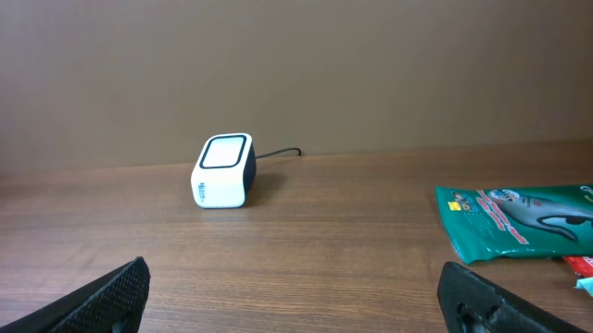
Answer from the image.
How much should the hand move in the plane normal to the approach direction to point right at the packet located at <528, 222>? right 10.9 in, then down 5.4 in
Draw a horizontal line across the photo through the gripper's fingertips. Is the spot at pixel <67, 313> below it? yes
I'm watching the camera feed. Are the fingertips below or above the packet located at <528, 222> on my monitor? below
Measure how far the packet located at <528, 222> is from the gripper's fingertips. approx. 15.0 in
